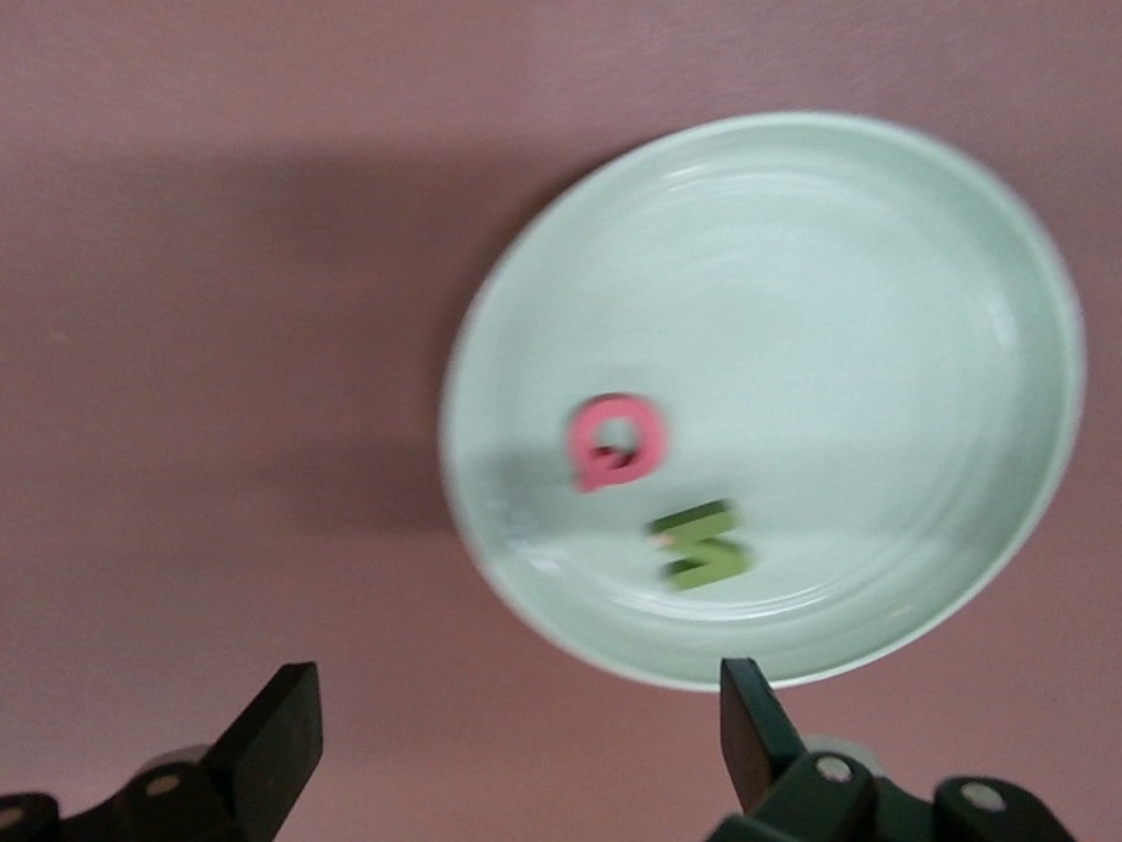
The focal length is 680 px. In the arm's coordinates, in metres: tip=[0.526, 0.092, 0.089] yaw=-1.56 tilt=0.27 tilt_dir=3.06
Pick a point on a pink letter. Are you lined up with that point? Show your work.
Pink letter: pixel (602, 465)
Where the gripper would land: (537, 503)
Offset right in the image ≈ 0.023 m
Offset up in the image ≈ 0.015 m
Image right, in the arm's axes = (cos(yaw), sin(yaw)) = (cos(-1.56), sin(-1.56)) = (0.011, -1.000)
Image up, in the arm's axes = (-sin(yaw), cos(yaw)) = (1.000, 0.011)
Move = offset right * image right + offset up * image up = 0.023 * (0.011, -1.000) + 0.015 * (1.000, 0.011) = (0.015, -0.023) m
Goal = tip + move = (0.526, 0.092) + (0.015, -0.023) = (0.541, 0.069) m
Distance to move = sqrt(0.015^2 + (-0.023)^2) = 0.027 m
Lined up (within 0.02 m)? 0.027 >= 0.02, so no
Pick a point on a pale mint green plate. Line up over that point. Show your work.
Pale mint green plate: pixel (838, 307)
Where the gripper would land: (537, 503)
Offset right in the image ≈ 0.100 m
Offset up in the image ≈ 0.068 m
Image right, in the arm's axes = (cos(yaw), sin(yaw)) = (cos(-1.56), sin(-1.56)) = (0.011, -1.000)
Image up, in the arm's axes = (-sin(yaw), cos(yaw)) = (1.000, 0.011)
Move = offset right * image right + offset up * image up = 0.100 * (0.011, -1.000) + 0.068 * (1.000, 0.011) = (0.069, -0.099) m
Goal = tip + move = (0.526, 0.092) + (0.069, -0.099) = (0.595, -0.007) m
Distance to move = sqrt(0.069^2 + (-0.099)^2) = 0.121 m
Lined up already (within 0.02 m)? 0.121 >= 0.02, so no
